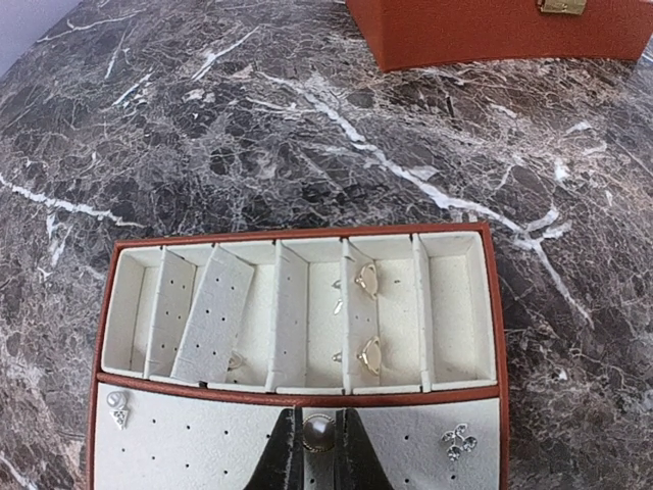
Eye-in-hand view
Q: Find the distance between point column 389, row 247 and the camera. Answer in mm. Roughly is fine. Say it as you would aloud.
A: One hundred twenty-one millimetres
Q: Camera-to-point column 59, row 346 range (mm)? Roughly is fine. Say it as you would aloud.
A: One hundred forty-nine millimetres
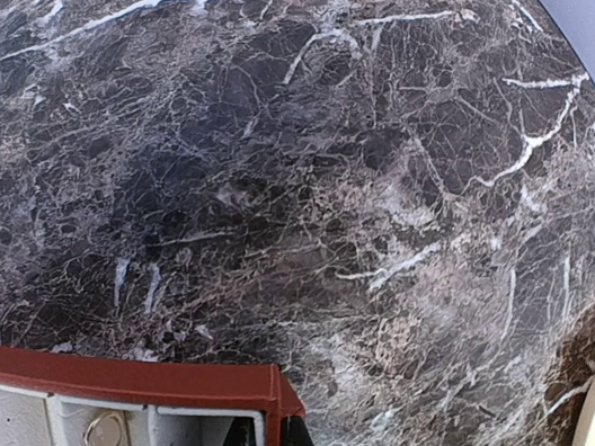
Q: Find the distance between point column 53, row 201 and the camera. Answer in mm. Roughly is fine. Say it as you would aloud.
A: One hundred sixty-nine millimetres
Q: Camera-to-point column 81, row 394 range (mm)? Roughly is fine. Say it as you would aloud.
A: Seventy-two millimetres
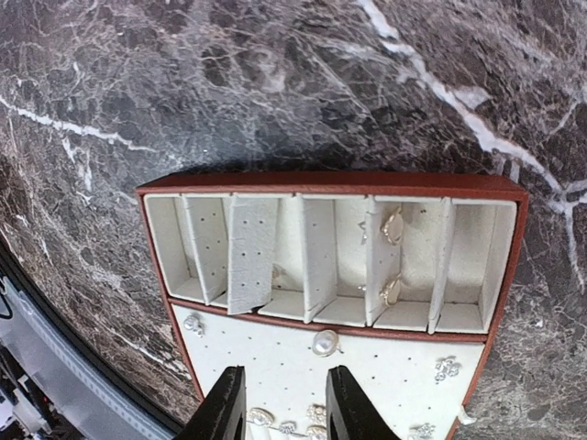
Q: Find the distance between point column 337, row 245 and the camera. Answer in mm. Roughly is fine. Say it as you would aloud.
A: One hundred thirty millimetres
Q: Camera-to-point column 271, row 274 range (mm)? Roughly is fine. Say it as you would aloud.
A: One hundred thirty-six millimetres
